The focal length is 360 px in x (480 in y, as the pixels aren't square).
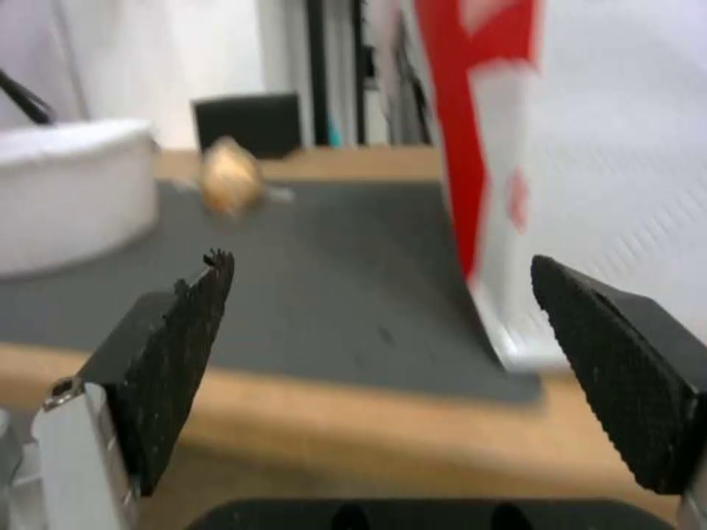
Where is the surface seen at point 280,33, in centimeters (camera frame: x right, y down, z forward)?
(-19.1, -43.8, 90.5)

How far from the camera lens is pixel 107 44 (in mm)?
902

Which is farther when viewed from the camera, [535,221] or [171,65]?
[171,65]

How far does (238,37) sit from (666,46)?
84.9 cm

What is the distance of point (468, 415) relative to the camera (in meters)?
0.21

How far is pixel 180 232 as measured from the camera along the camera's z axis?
0.48 metres

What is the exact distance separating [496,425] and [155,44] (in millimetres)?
1006

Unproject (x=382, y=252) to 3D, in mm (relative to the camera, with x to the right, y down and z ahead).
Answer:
(30, -8, 391)

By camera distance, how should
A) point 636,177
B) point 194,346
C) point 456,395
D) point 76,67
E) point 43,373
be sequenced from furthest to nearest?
point 76,67 > point 43,373 > point 456,395 > point 636,177 > point 194,346

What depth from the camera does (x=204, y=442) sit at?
0.23 m

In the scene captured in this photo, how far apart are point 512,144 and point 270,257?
0.916ft

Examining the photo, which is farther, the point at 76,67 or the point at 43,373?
the point at 76,67

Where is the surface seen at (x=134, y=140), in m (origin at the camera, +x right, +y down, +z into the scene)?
(-0.250, -0.103, 0.400)

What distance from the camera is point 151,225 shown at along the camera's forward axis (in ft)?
1.51

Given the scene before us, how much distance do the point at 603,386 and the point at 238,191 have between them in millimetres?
469

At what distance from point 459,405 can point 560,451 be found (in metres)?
0.05

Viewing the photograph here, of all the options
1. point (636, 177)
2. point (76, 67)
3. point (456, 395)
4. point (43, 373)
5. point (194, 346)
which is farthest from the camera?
point (76, 67)

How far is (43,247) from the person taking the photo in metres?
0.37

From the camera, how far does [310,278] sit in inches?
14.04

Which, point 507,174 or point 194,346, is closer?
point 194,346

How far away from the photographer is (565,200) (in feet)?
0.62

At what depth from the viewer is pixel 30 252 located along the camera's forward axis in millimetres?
369

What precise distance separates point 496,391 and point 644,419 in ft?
0.48
